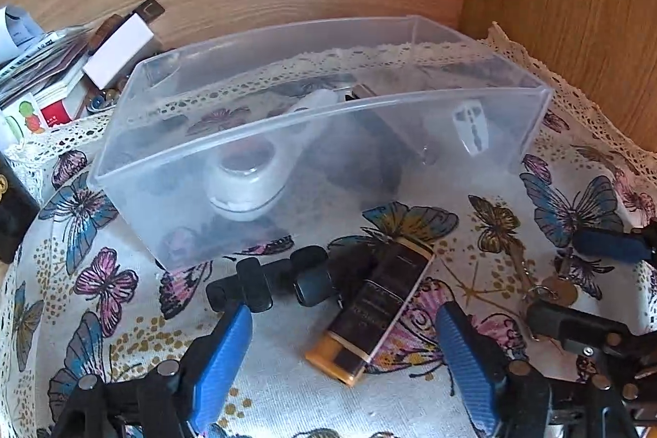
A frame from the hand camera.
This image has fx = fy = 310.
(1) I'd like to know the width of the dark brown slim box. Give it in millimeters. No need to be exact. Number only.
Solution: 22
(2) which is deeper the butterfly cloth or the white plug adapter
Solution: white plug adapter
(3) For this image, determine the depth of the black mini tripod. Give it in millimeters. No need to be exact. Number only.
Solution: 132
